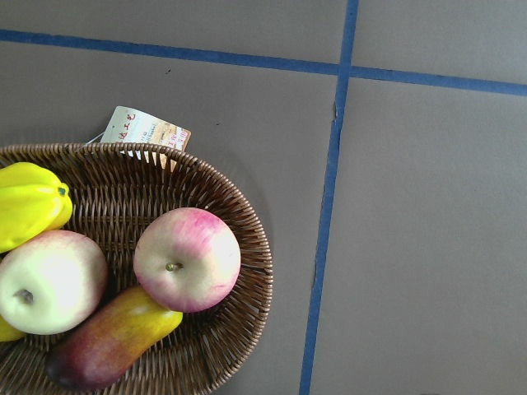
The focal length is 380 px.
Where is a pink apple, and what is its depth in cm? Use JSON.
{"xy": [187, 255], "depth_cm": 27.6}
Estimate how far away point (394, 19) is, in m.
0.34
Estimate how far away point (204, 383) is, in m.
0.33
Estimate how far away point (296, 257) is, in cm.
35.9
